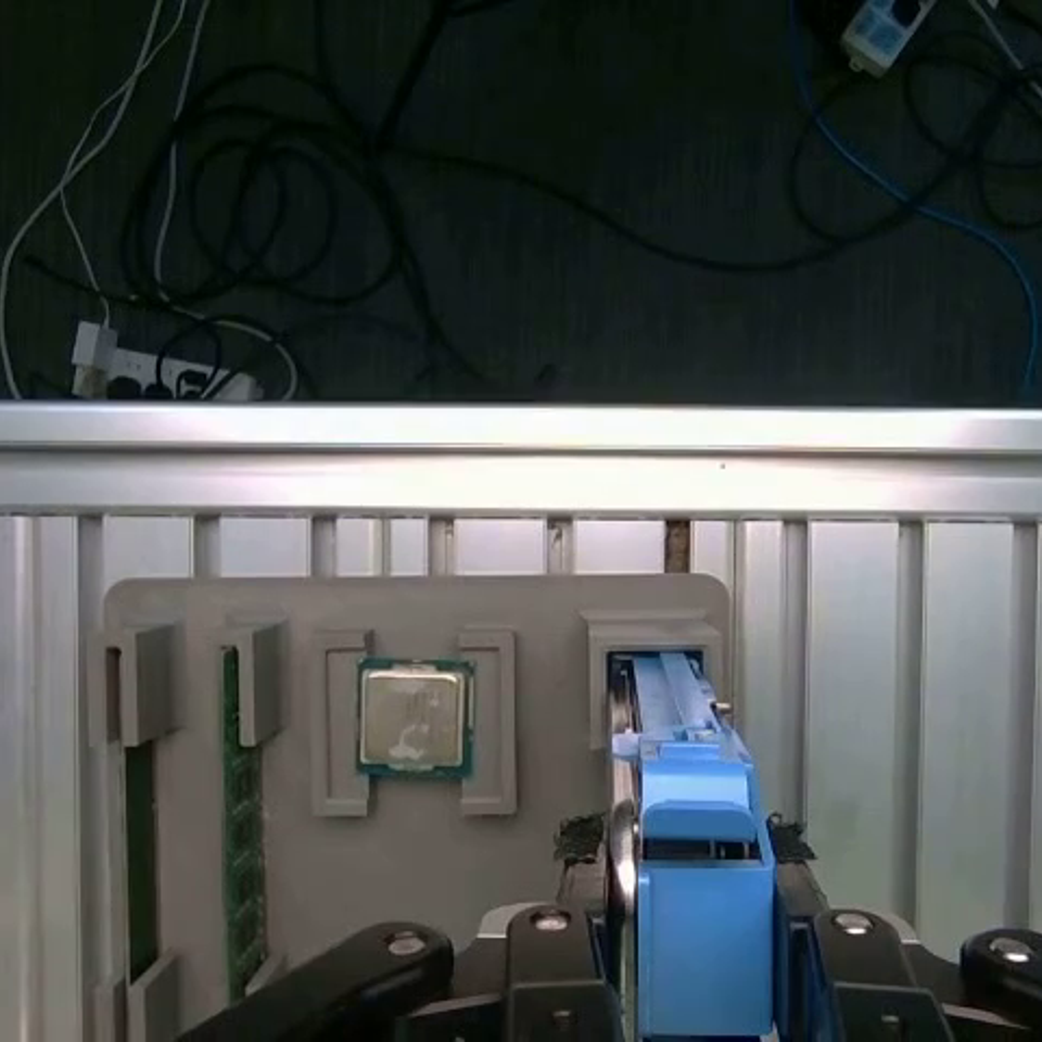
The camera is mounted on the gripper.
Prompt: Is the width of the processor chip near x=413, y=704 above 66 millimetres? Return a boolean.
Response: False

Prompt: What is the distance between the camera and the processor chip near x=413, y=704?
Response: 27.0 centimetres.

